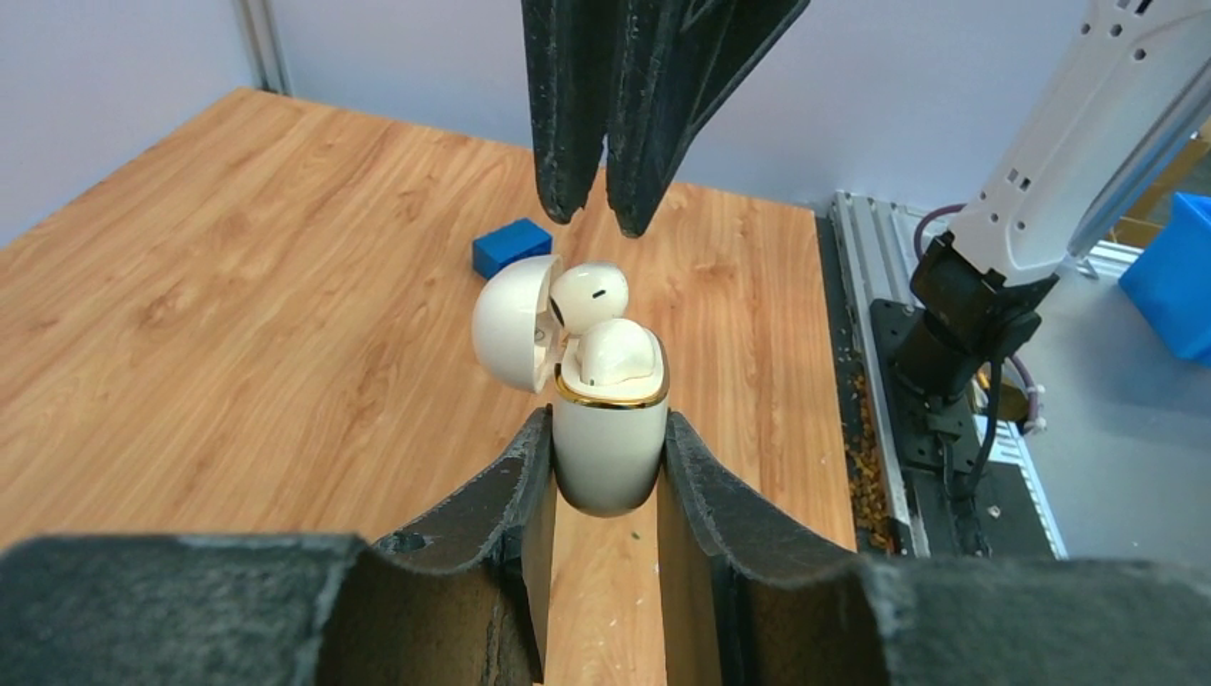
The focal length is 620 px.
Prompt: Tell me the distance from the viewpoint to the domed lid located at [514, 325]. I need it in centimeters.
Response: I'd estimate 11 centimeters.

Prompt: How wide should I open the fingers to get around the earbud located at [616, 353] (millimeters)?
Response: I'd say 15 millimeters.

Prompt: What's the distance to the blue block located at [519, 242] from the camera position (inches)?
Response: Roughly 22 inches from the viewpoint.

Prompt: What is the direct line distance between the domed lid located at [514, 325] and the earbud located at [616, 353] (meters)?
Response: Around 0.02 meters.

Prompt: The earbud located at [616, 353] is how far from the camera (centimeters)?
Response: The camera is 11 centimeters from the earbud located at [616, 353].

